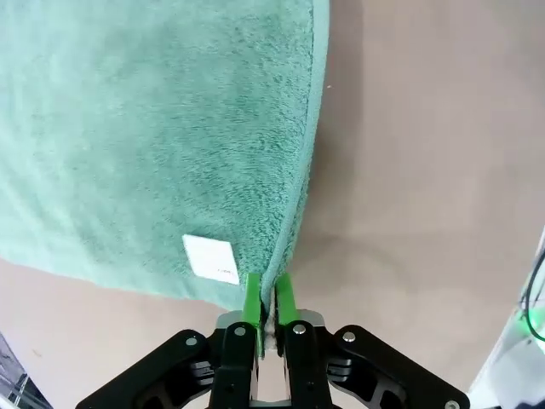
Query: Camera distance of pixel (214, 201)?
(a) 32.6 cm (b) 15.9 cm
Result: (b) 15.9 cm
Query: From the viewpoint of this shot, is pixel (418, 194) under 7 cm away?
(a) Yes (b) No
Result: (b) No
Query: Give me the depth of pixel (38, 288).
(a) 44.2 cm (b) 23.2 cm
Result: (b) 23.2 cm
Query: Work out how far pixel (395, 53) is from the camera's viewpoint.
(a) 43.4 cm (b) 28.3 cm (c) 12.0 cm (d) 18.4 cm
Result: (c) 12.0 cm
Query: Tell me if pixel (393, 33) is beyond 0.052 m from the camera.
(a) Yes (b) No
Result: (a) Yes
